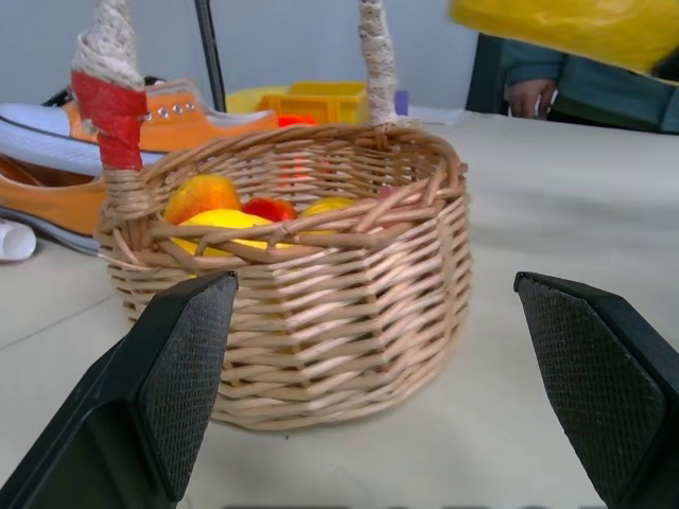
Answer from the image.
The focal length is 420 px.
Between the spot at pixel (332, 431) and the spot at pixel (275, 344), the nearer to the camera turns out to be the spot at pixel (275, 344).
Between the spot at pixel (308, 267) and the spot at pixel (349, 163), the greater distance from the camera belongs to the spot at pixel (349, 163).
From where the picture was taken, the spot at pixel (332, 177) is about 329 millimeters away.
Straight-line distance, the spot at pixel (275, 344) to the spot at pixel (368, 91): 193 millimeters.
The spot at pixel (368, 91) sits 285 millimeters from the camera.
The distance separating the spot at pixel (178, 213) and the spot at pixel (349, 163) is roughly 132 millimeters.
Taking depth into account, the spot at pixel (308, 267) and the spot at pixel (332, 431) are 89 millimeters apart.
By my estimate, the spot at pixel (178, 213) is 253 millimeters from the camera.
